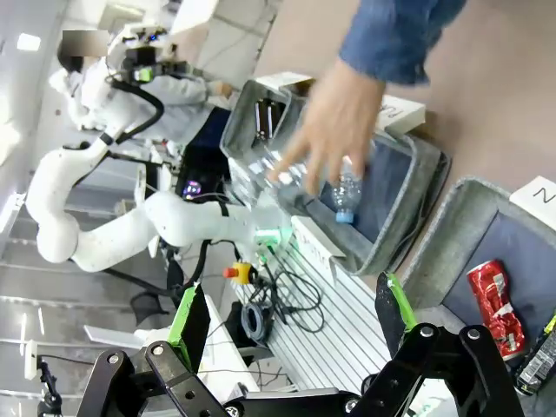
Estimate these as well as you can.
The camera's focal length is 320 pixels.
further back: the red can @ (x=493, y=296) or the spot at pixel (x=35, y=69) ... the spot at pixel (x=35, y=69)
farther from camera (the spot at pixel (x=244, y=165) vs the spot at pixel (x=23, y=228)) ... the spot at pixel (x=23, y=228)
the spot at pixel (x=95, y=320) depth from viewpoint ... 3327 millimetres
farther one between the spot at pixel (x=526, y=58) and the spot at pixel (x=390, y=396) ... the spot at pixel (x=526, y=58)
